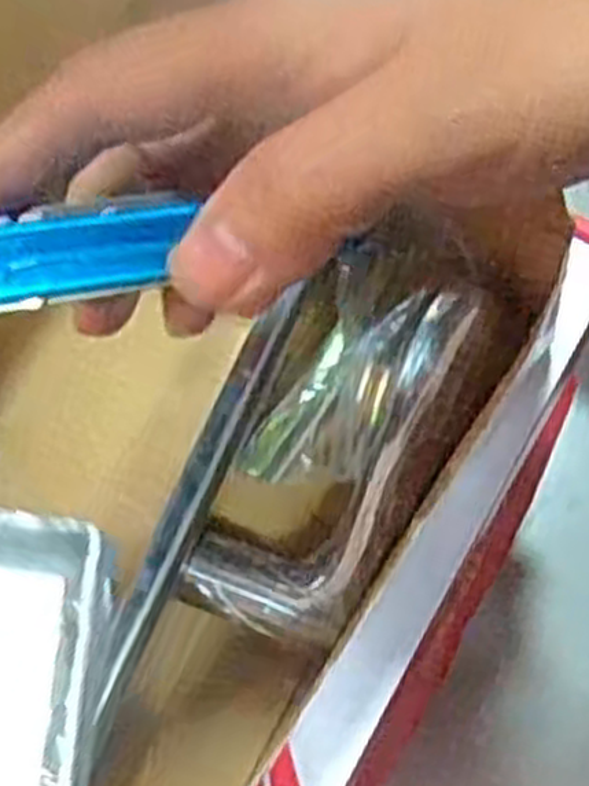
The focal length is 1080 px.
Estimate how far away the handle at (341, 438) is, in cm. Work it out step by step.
Opposite edges: (456, 278), (245, 628)
Real span ≈ 12.6 cm
Span in the image = √((456 - 245)² + (628 - 278)²) = 409 px
Distance = focal length × real span / span in the image = 1080 × 12.6 / 409 = 33.3 cm
